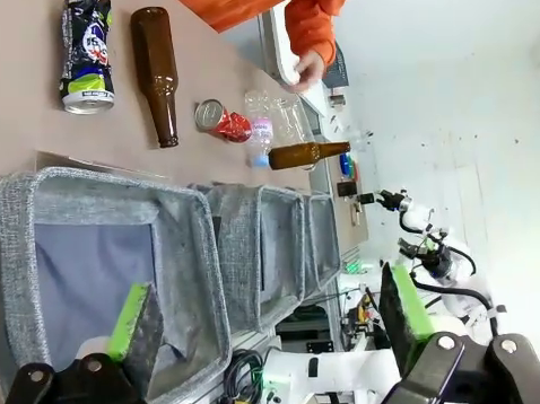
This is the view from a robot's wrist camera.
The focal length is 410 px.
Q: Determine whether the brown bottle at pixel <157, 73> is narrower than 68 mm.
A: yes
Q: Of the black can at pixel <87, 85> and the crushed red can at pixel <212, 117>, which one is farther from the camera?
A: crushed red can
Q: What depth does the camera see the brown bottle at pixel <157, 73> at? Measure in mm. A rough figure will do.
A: 515
